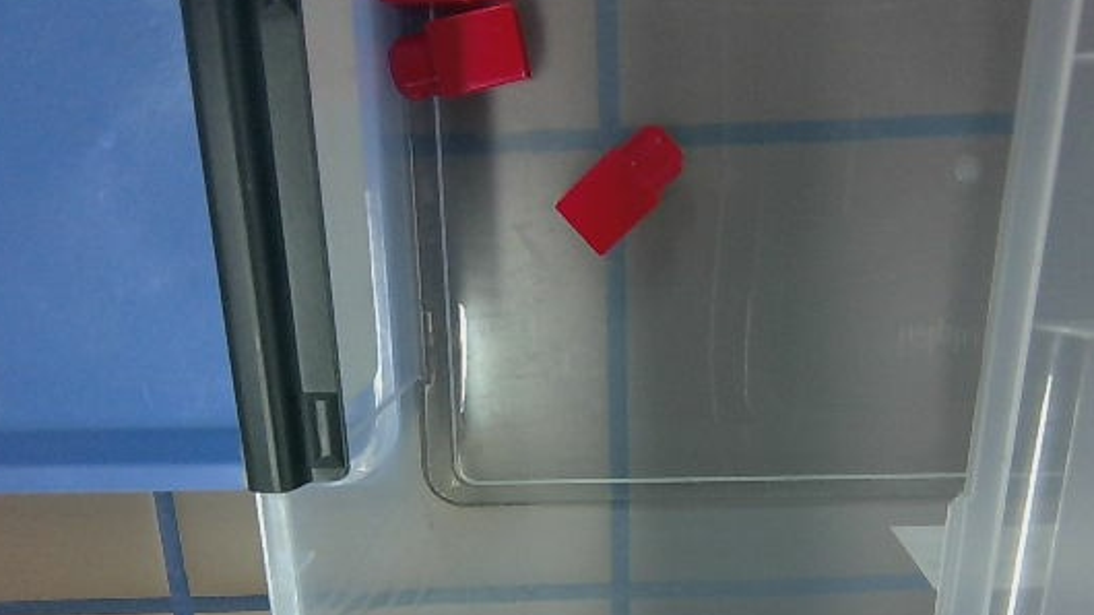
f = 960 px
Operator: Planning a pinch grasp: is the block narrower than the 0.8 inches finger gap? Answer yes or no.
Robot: No.
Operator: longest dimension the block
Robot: I'd put the block at 2.3 inches.
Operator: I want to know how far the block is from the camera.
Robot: Around 16.2 inches.
